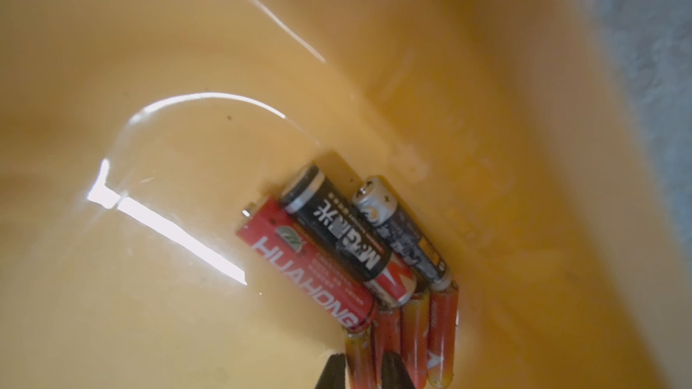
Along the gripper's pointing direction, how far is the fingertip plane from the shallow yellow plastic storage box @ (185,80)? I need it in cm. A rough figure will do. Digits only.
1

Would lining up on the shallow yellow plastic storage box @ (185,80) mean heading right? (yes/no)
No.

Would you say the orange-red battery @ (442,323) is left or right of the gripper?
right

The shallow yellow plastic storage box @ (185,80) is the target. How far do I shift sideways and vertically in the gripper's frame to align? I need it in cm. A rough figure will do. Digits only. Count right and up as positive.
[-4, 9]

